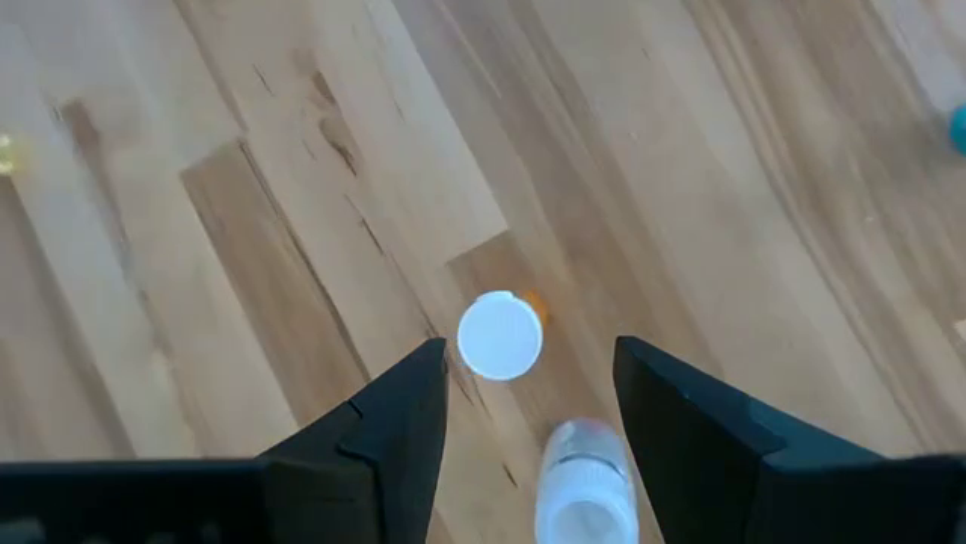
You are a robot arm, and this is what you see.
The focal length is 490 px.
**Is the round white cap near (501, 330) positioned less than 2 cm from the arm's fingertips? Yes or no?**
no

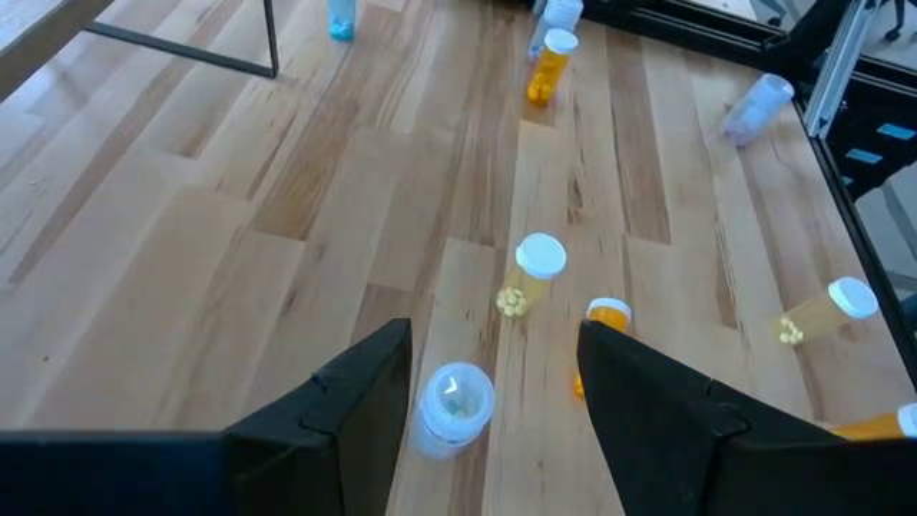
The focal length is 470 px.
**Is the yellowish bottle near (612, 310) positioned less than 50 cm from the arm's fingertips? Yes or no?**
yes

